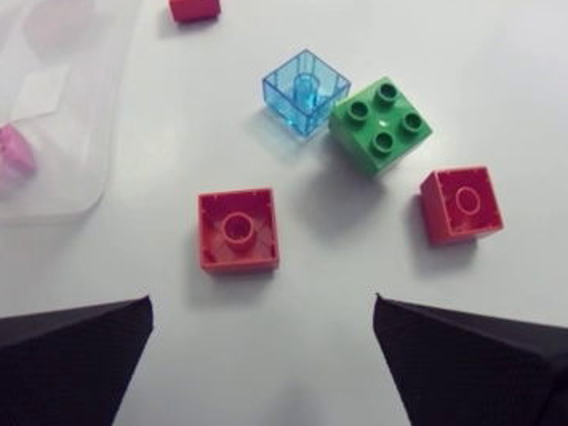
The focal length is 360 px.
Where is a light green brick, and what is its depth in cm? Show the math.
Pixel: (384, 124)
Opposite edges: (354, 94), (401, 158)
Size in pixels = √((401 − 354)² + (158 − 94)²) = 79 px
Actual size ≈ 3.1 cm
Distance from the camera = focal length × actual size / size in pixels = 360 × 3.1 / 79 = 14.1 cm
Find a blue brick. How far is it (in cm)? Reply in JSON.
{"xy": [304, 87], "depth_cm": 16.9}
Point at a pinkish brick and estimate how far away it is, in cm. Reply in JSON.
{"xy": [2, 162], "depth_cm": 17.2}
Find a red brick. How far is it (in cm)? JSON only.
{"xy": [240, 229], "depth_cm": 15.6}
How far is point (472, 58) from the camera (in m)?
0.20
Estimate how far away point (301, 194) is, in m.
0.17
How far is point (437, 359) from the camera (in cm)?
7.6
